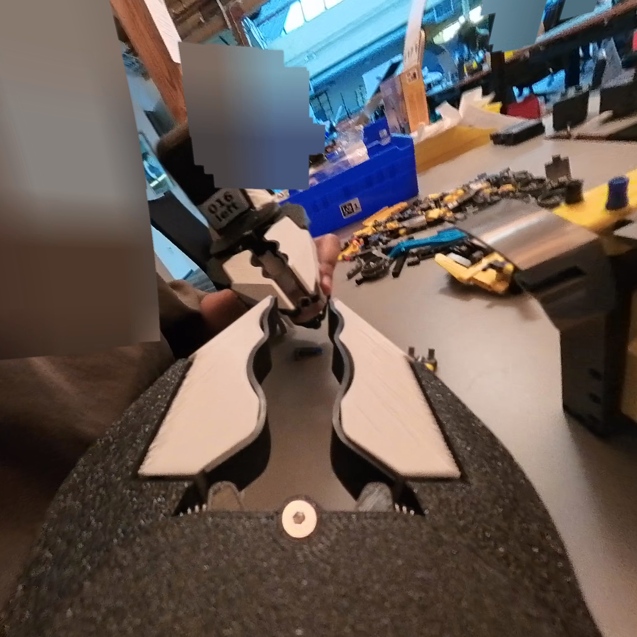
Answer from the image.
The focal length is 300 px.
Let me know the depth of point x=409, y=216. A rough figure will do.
51 centimeters.
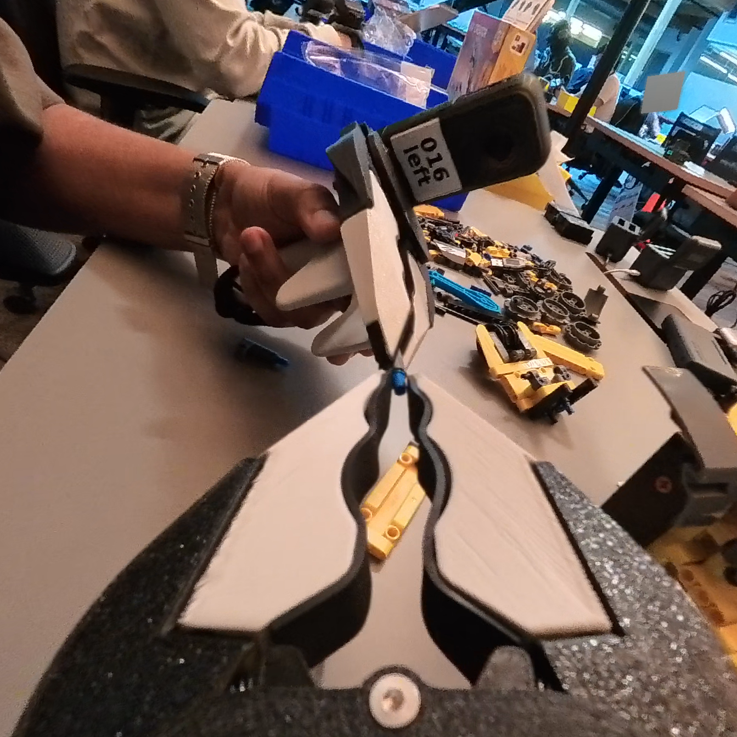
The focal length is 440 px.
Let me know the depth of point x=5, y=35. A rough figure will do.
32 centimeters.
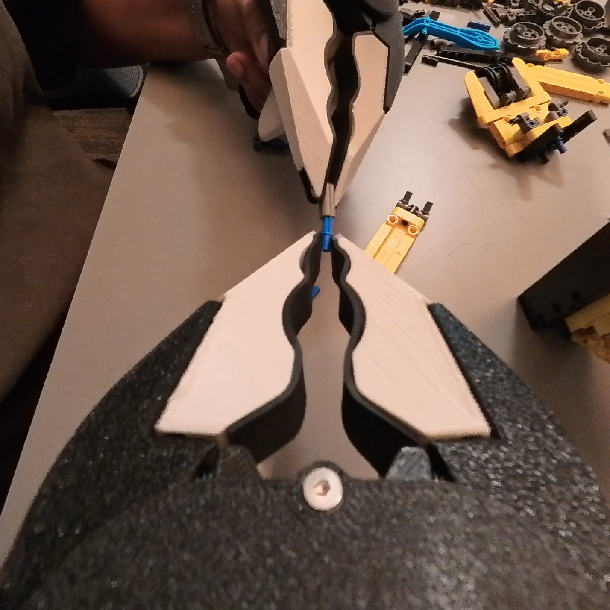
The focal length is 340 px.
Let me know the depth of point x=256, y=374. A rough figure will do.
8 centimeters.
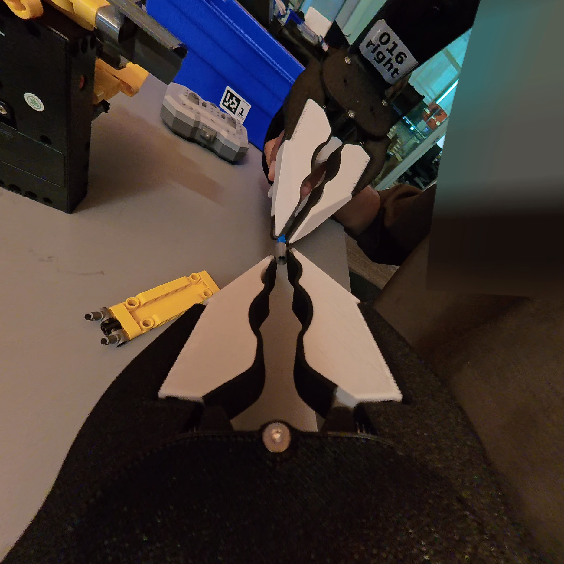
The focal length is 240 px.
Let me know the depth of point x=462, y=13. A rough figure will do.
14 centimeters.
